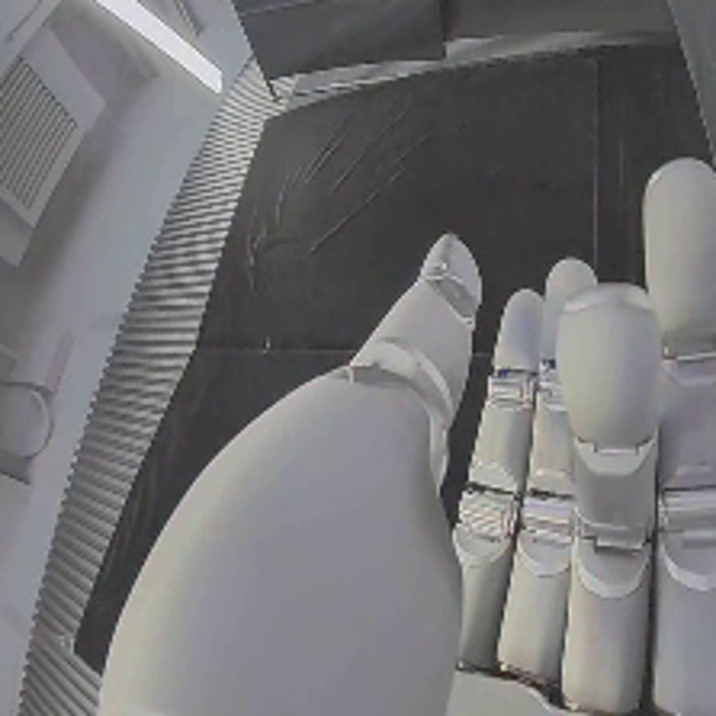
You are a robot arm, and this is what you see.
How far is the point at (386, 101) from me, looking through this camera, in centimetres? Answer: 121.7 cm
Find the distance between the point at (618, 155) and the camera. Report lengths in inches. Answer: 31.4 in
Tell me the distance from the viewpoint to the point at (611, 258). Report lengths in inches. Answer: 28.9 in
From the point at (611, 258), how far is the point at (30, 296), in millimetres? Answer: 2535 mm
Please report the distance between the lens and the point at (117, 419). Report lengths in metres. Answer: 1.330 m
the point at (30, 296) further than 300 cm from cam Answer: no
